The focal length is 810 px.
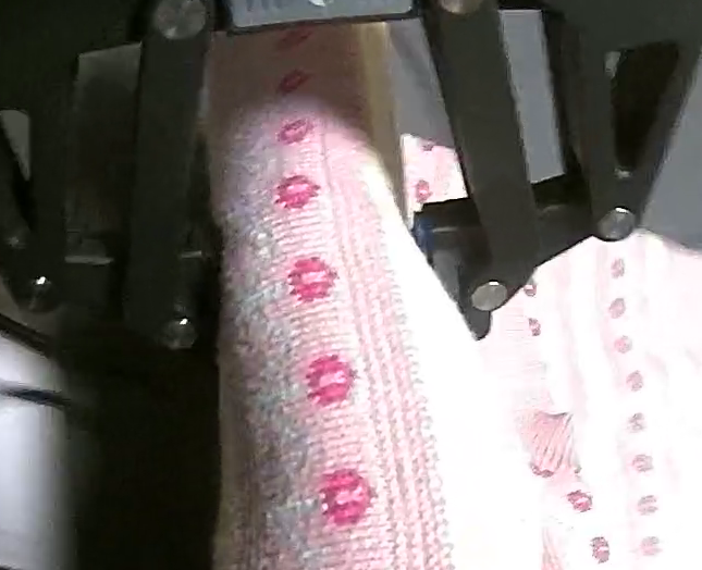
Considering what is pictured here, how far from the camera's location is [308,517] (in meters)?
0.102

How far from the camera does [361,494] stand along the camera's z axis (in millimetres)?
102

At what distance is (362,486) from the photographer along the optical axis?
103mm

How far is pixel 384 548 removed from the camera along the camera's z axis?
98 mm

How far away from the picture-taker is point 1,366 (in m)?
0.208
